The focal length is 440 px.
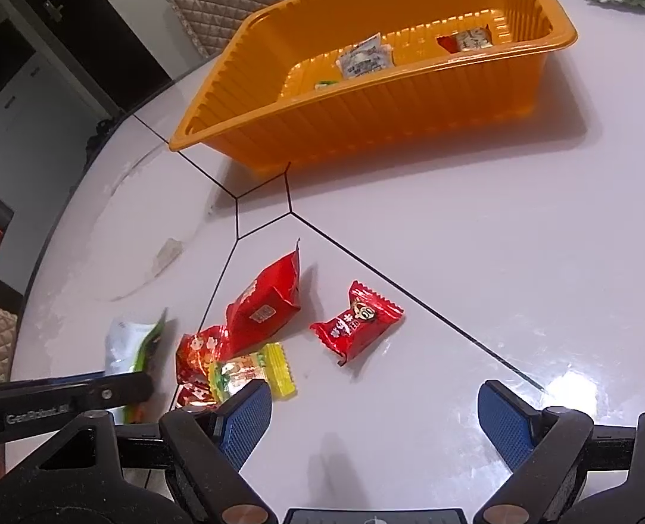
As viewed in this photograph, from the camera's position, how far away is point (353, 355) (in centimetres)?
21.7

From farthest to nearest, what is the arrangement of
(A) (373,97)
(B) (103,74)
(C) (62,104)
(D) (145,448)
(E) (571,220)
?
1. (B) (103,74)
2. (C) (62,104)
3. (A) (373,97)
4. (E) (571,220)
5. (D) (145,448)

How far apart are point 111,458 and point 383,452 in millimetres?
150

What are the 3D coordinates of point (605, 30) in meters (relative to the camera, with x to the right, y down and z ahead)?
(0.222, -0.194, 0.271)

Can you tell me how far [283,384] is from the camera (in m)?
0.233

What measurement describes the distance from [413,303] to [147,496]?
0.604 feet

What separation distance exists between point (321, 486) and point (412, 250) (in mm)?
135

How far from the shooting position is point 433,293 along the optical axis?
0.736ft

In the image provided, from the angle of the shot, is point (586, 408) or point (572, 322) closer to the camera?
point (586, 408)

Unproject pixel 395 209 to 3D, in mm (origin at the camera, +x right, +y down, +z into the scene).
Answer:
(44, -32, 266)

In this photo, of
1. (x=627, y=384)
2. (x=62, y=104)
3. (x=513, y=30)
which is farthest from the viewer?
(x=62, y=104)

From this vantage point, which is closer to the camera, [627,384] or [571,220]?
[627,384]

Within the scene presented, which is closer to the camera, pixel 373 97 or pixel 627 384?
pixel 627 384

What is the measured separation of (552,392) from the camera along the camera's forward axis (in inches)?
6.65

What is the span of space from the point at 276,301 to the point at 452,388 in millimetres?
100

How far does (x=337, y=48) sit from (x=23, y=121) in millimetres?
2622

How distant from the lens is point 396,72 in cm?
22.7

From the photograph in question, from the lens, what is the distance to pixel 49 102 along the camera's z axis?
7.886 ft

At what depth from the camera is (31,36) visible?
229.4 centimetres

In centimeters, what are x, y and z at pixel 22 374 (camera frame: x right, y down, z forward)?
(-33.7, 11.7, 39.9)

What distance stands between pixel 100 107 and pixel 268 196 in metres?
3.204

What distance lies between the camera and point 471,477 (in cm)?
16.6

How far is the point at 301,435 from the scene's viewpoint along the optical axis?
216 mm
